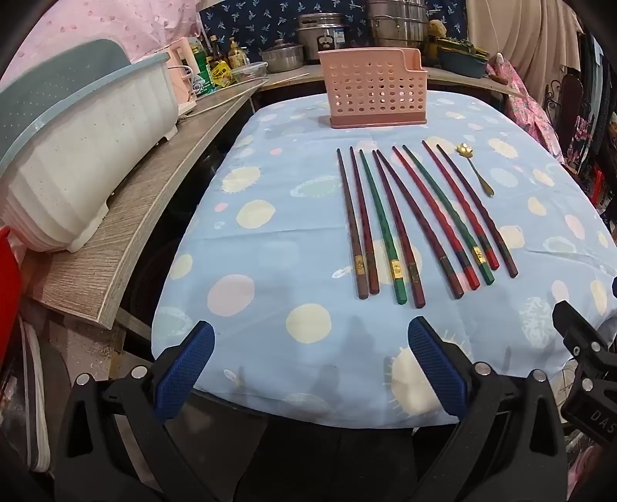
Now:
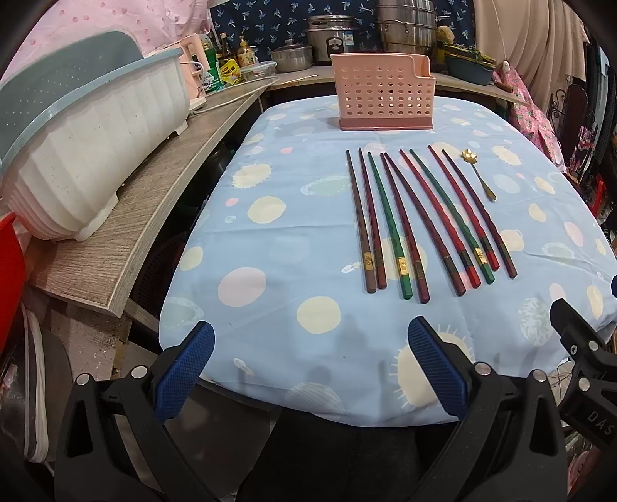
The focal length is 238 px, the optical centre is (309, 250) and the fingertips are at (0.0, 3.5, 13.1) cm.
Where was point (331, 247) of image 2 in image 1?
[321, 251]
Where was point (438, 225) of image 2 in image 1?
[433, 224]
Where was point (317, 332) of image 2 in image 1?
[306, 342]
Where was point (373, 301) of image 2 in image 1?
[365, 306]
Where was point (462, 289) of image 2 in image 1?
[460, 292]
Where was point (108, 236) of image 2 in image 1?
[98, 246]
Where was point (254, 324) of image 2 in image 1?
[244, 333]
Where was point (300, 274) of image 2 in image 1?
[290, 280]
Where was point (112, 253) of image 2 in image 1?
[101, 264]
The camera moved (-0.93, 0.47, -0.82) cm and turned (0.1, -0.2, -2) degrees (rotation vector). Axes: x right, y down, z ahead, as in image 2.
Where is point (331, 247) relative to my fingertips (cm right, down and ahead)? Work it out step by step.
In image 1: (321, 251)
Lens distortion: small
Corrected for the turn = (321, 251) rotated by (-0.1, 0.2, 2) degrees = (322, 252)
Disparity in x = 322 - 331 = -9 px, too small to triangulate
Estimated depth ~ 23.4 cm
Right of the camera = (x - centre x) * depth / focal length = (331 - 309) * 23.4 / 238 = 2.2 cm
Down from the camera = (y - centre y) * depth / focal length = (247 - 250) * 23.4 / 238 = -0.3 cm
From the fingertips = (right, down, depth) - fingertips = (2.2, -0.3, 23.4) - (0.0, 3.5, 13.1) = (2.2, -3.8, 10.3) cm
Between the fingers? no
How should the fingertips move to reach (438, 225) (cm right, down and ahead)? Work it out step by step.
In image 1: (433, 224)
Lens distortion: too large to triangulate
Estimated depth ~ 22.8 cm
Right of the camera ~ 13.9 cm
Down from the camera ~ -2.6 cm
From the fingertips = (right, down, depth) - fingertips = (13.9, -2.6, 22.8) - (0.0, 3.5, 13.1) = (13.9, -6.1, 9.7) cm
Between the fingers? no
